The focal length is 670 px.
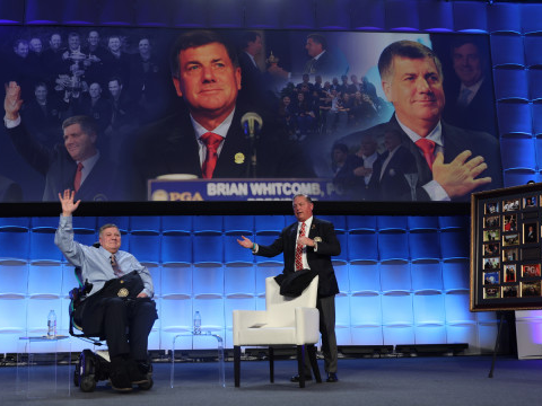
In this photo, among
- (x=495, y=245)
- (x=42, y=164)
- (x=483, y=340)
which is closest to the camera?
(x=495, y=245)

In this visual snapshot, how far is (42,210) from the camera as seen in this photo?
20.8 feet

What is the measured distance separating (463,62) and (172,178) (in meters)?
3.25

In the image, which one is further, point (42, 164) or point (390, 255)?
point (390, 255)

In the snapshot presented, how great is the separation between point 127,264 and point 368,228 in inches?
163

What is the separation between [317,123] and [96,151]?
218 cm

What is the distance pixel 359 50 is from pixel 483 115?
1.44m

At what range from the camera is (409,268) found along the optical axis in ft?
26.2

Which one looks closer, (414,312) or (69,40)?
(69,40)

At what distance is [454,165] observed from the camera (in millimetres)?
6733

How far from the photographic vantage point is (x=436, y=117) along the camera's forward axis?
688 cm

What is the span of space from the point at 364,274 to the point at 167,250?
232cm

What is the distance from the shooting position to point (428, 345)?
769 centimetres

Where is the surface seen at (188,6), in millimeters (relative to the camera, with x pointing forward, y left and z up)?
(6876, 856, 2031)

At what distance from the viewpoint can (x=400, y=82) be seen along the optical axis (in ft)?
22.8

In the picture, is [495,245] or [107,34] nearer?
[495,245]

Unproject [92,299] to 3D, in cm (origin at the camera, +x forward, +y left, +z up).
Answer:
(420, 113, -61)

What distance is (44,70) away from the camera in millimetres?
6523

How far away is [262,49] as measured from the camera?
6.81 meters

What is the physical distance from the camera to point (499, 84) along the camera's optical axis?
7.01 metres

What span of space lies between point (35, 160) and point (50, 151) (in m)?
0.16

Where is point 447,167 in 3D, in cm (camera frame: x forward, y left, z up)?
(672, -175, 35)

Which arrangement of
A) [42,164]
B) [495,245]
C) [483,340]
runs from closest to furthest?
[495,245] → [42,164] → [483,340]
